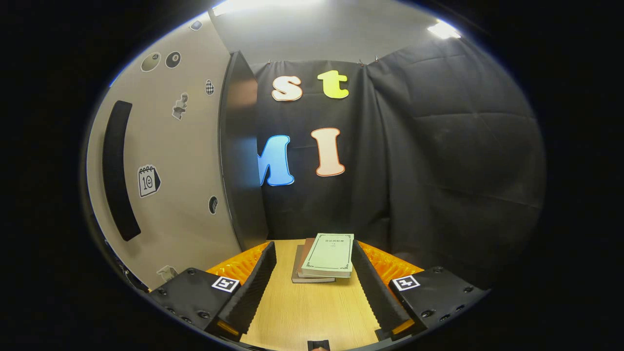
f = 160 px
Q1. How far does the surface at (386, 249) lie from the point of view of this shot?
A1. Approximately 786 millimetres.

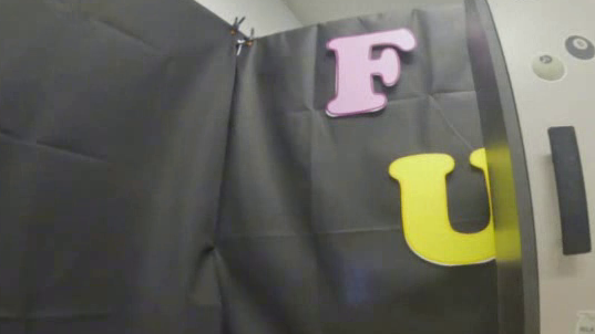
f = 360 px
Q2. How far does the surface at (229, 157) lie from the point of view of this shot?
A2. Approximately 1168 millimetres.

